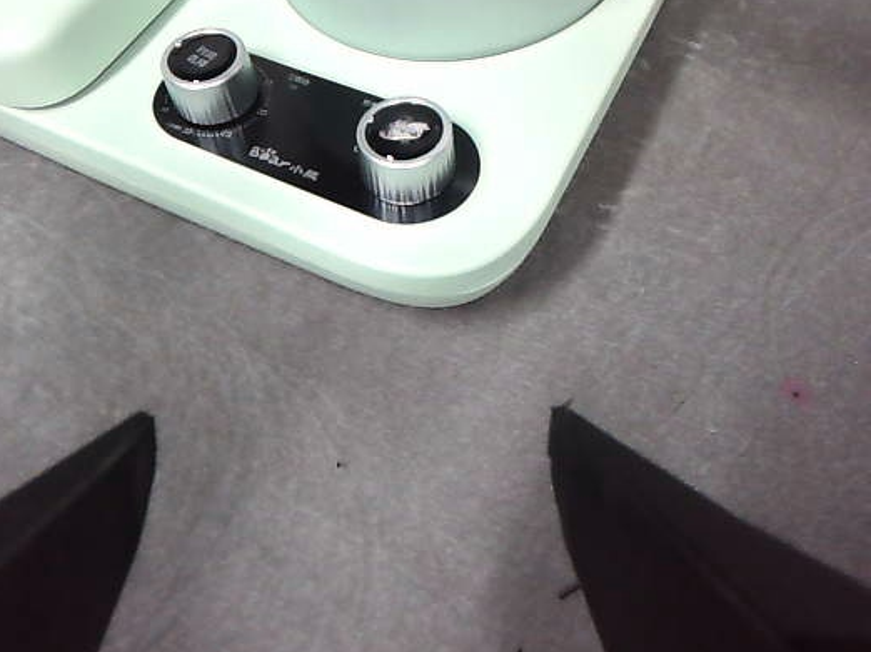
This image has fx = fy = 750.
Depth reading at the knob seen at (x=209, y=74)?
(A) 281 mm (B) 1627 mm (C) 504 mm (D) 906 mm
A
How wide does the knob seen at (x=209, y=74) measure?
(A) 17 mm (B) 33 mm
B
